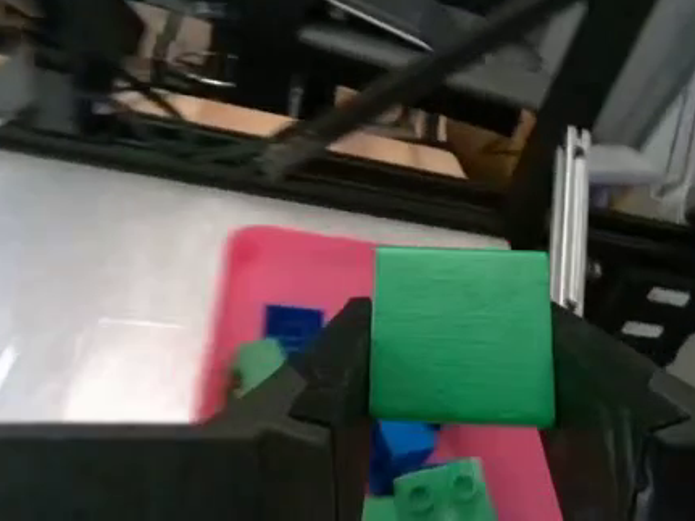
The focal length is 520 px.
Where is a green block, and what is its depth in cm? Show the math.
Pixel: (463, 354)
Endpoints: (371, 334), (550, 339)
Size in pixels = sqrt((550 - 371)^2 + (339 - 334)^2) = 179 px
Actual size ≈ 3.0 cm
Distance from the camera = focal length * actual size / size in pixels = 520 * 3.0 / 179 = 8.7 cm
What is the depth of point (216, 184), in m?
0.393
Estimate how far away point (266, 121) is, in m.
0.495
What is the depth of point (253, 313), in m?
0.243
